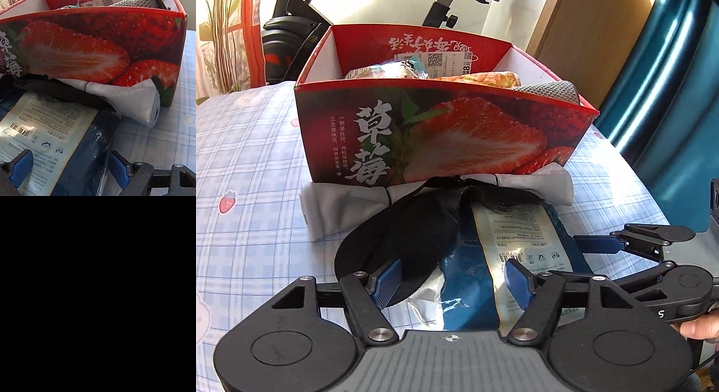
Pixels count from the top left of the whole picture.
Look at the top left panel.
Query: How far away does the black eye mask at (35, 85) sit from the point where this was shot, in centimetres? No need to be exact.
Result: 20 centimeters
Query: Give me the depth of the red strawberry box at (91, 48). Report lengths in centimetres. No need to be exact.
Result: 20 centimeters
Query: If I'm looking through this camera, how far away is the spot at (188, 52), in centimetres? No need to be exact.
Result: 33 centimeters
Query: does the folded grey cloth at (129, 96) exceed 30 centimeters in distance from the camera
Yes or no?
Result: no
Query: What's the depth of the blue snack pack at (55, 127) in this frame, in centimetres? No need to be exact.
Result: 15 centimeters
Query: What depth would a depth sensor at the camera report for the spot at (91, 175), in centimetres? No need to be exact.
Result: 12 centimeters
